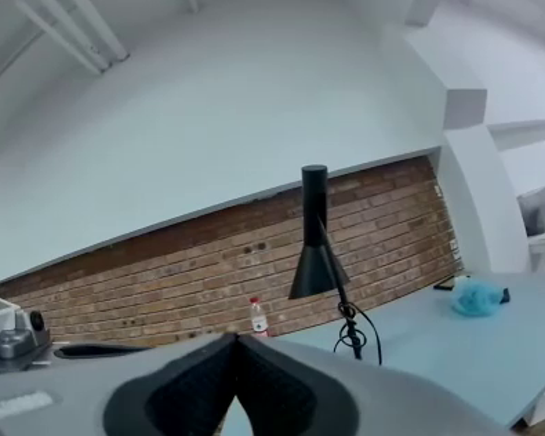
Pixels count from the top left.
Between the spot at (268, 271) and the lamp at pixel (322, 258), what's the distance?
61.8 cm
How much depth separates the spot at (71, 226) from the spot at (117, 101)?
15.8 cm
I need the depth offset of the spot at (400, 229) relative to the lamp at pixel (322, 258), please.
64.0 cm
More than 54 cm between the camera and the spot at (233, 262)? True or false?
True
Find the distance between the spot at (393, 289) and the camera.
98.3 cm
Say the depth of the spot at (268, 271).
98.2 cm
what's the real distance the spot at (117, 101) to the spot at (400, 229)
181.9 cm
